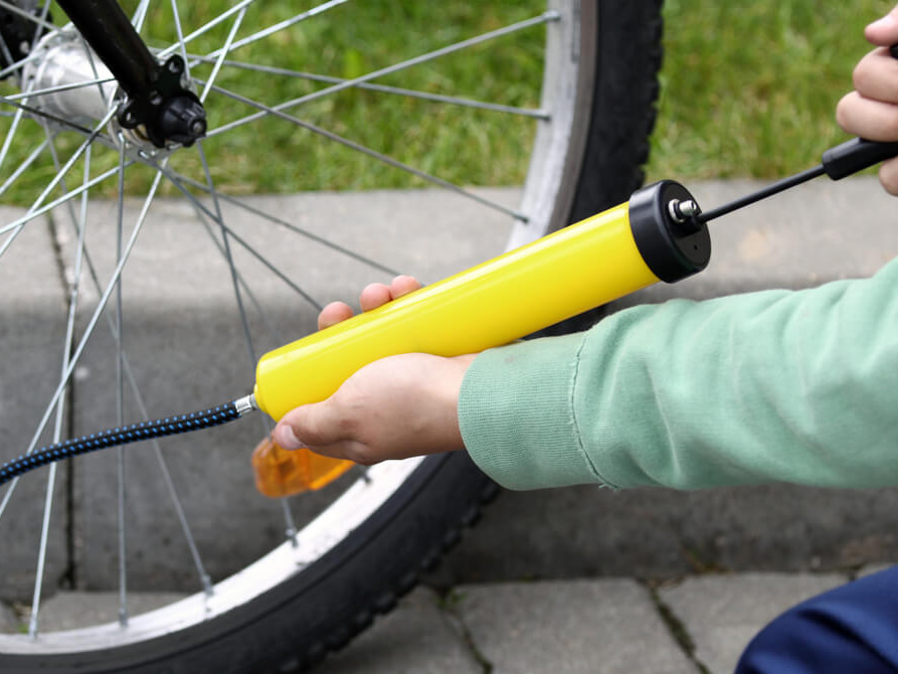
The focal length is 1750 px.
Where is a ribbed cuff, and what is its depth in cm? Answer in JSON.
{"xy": [524, 414], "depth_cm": 76.1}
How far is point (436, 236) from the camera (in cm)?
119.8
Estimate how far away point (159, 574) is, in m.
1.162
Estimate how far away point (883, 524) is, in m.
1.175
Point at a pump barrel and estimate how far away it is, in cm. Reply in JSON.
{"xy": [495, 298], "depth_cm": 79.3}
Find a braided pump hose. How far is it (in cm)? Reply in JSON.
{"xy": [42, 459], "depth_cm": 89.9}
